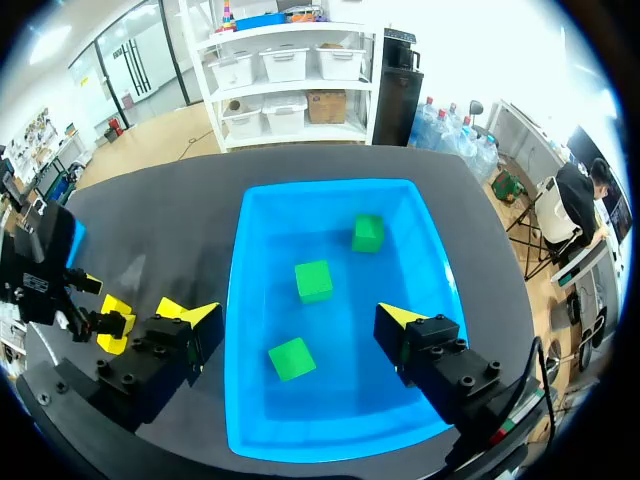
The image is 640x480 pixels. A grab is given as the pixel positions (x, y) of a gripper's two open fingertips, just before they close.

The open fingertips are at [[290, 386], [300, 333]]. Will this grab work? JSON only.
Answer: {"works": true}

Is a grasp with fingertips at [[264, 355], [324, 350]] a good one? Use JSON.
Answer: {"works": false, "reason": "blocked"}

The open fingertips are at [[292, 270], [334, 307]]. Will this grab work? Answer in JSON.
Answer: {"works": true}

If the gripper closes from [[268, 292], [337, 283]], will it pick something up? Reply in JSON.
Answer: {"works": false, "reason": "blocked"}

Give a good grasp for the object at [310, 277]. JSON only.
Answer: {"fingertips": [[288, 292], [339, 282]]}

